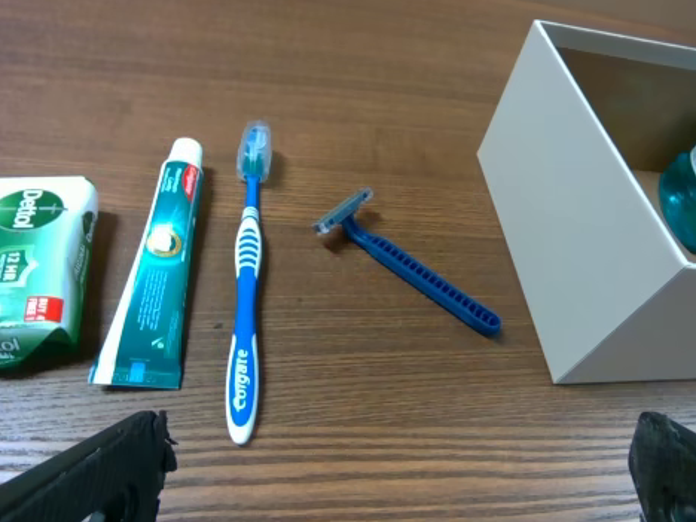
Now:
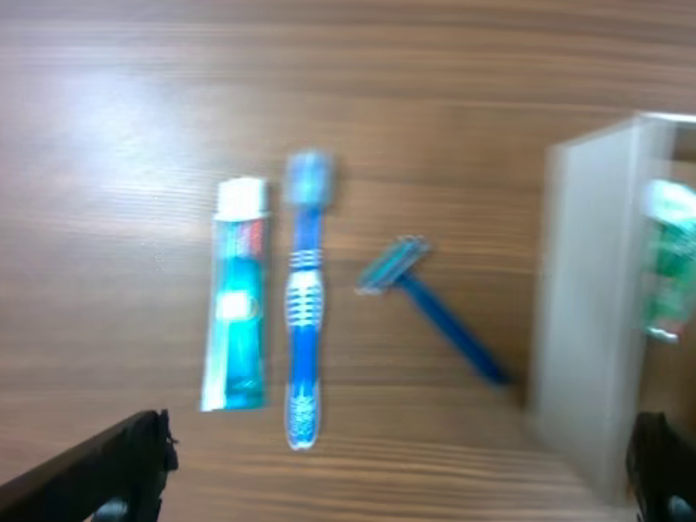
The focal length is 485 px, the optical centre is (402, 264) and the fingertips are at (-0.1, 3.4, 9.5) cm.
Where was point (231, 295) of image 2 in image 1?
[157, 227]
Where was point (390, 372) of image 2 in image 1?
[353, 335]
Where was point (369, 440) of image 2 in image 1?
[339, 430]
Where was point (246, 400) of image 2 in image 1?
[145, 373]
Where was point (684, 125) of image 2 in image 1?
[559, 38]
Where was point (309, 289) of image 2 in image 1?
[249, 231]
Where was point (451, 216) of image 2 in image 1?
[388, 195]
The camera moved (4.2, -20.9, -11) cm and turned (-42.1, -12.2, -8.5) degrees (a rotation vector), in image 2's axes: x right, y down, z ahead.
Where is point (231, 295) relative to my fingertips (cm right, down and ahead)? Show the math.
In image 1: (157, 227)
Lens distortion: small
Without the rotation = (157, 227) rotated by (42.1, 12.2, 8.5) degrees = (245, -265)
Shift in y = -265 - 295 = -560 px
Pixels from centre = -265 - 264 = -529 px
Depth = (focal length * move down - pixels from centre * move ahead) / shift = (485 * (-20.9) - (-529) * (-11)) / (-560) = (-10136.5 - 5819) / (-560) = -15955.5 / (-560) = 28.5 cm
Right of the camera = (x - centre x) * depth / focal length = (231 - 402) * 28.5 / 485 = -10.0 cm
Down from the camera = (y - centre y) * depth / focal length = (295 - 264) * 28.5 / 485 = 1.8 cm
Offset = (right, down, depth) - fingertips = (-10.0, 1.8, 28.5) - (-0.1, 3.4, 9.5) = (-9.9, -1.6, 19.0) cm
Between the fingers? no
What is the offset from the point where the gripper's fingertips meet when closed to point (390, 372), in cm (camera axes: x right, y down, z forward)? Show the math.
In image 1: (353, 335)
Lens distortion: small
Without the rotation = (353, 335) rotated by (42.1, 12.2, 8.5) degrees = (482, -62)
Shift in y = -62 - 372 = -434 px
Pixels from centre = -62 - 264 = -326 px
Depth = (focal length * move down - pixels from centre * move ahead) / shift = (485 * (-20.9) - (-326) * (-11)) / (-434) = (-10136.5 - 3586) / (-434) = -13722.5 / (-434) = 31.6 cm
Right of the camera = (x - centre x) * depth / focal length = (390 - 402) * 31.6 / 485 = -0.8 cm
Down from the camera = (y - centre y) * depth / focal length = (372 - 264) * 31.6 / 485 = 7.0 cm
Offset = (right, down, depth) - fingertips = (-0.8, 7.0, 31.6) - (-0.1, 3.4, 9.5) = (-0.7, 3.6, 22.1) cm
Between the fingers? no
